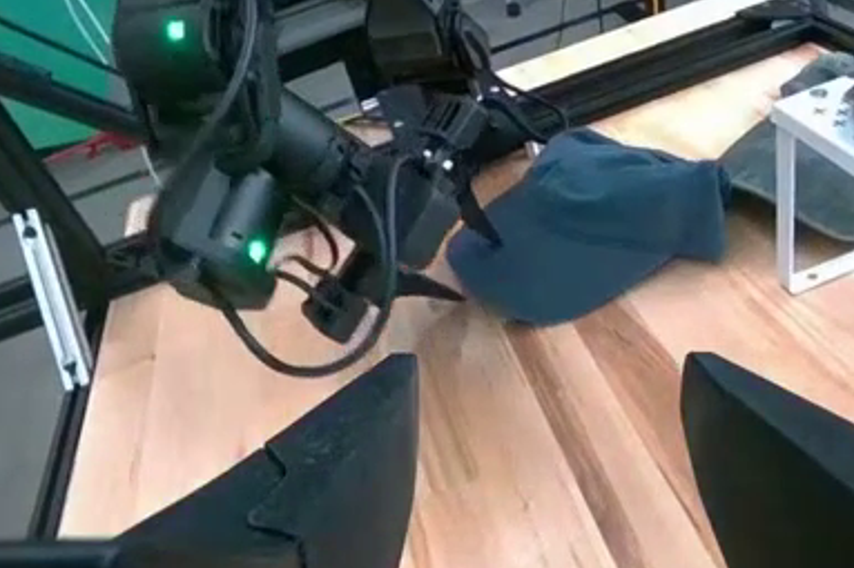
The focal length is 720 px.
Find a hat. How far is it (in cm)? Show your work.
Pixel: (603, 223)
Endpoints: (453, 272), (720, 165)
Apparent size = √((720 − 453)² + (272 − 165)²) = 288 px
True size ≈ 20.4 cm
Depth = focal length × true size / apparent size = 720 × 20.4 / 288 = 51.0 cm
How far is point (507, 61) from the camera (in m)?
3.043
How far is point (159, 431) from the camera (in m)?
0.518
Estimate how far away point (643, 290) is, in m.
0.511
